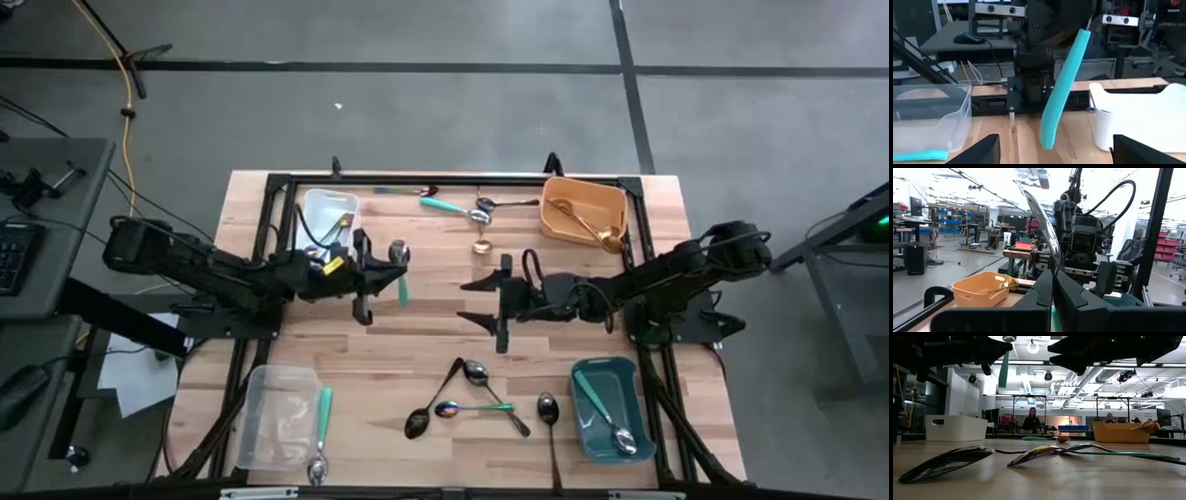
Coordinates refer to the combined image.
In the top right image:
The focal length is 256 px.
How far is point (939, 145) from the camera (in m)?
0.443
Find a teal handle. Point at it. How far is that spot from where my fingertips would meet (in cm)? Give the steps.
Where the fingertips would meet: pixel (1059, 142), depth ≈ 10.9 cm
Teal handle: pixel (1061, 88), depth ≈ 20.7 cm
Forward = object depth - fingertip depth = 20.7 - 10.9 = 9.8 cm
Right of the fingertips ≈ 1.1 cm
Down from the fingertips ≈ -2.7 cm
Straight-line distance = √(forward² + right² + down²) = √(9.8² + 1.1² + (-2.7)²) = 10.2 cm
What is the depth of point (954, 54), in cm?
94.2
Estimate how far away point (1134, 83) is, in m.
0.734
